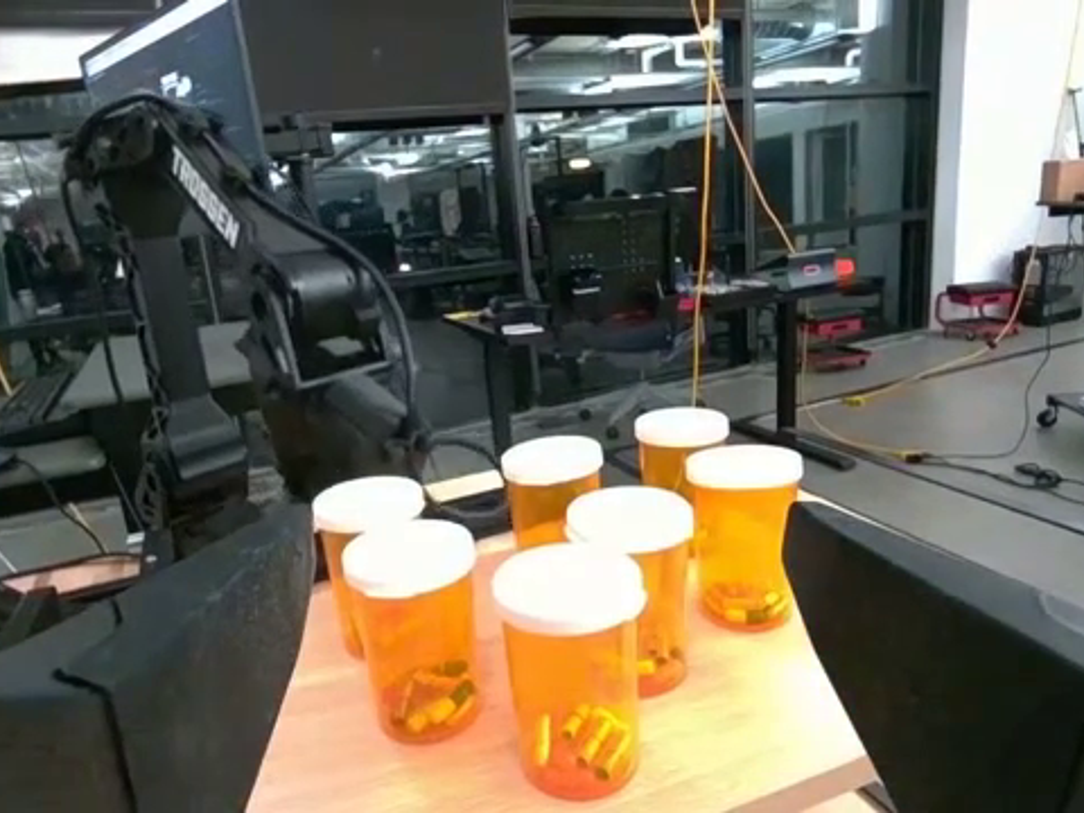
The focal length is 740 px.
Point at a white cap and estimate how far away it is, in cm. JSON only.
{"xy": [570, 590], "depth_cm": 21.9}
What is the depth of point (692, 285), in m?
2.703
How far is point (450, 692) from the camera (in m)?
0.252
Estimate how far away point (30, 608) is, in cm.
61.5
